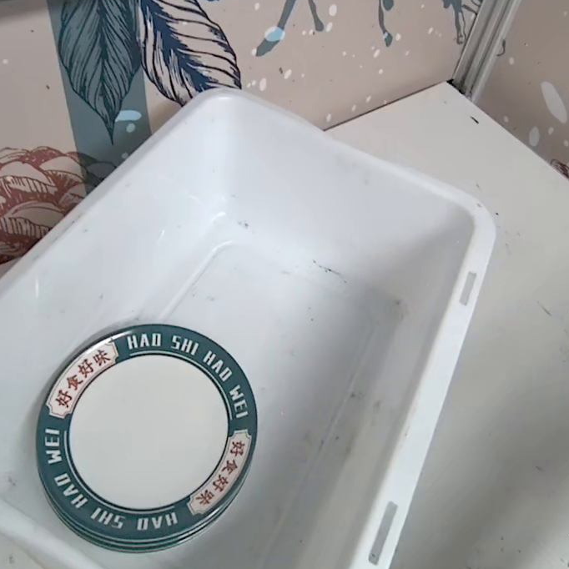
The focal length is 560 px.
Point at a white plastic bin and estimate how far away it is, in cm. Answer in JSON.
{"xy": [255, 235], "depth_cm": 66.0}
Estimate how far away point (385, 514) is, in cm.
34.8
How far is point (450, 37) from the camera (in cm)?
87.1
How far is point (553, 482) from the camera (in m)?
0.537
